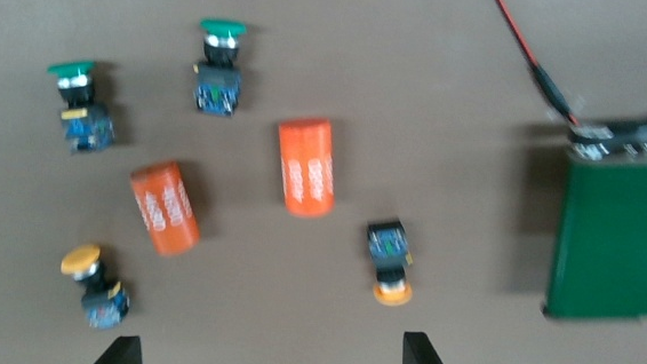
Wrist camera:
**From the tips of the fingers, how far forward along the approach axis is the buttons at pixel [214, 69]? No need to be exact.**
23 cm

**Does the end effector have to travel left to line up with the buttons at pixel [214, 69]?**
Yes

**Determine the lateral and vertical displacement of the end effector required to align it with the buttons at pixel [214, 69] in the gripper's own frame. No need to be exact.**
Left 7 cm, up 13 cm

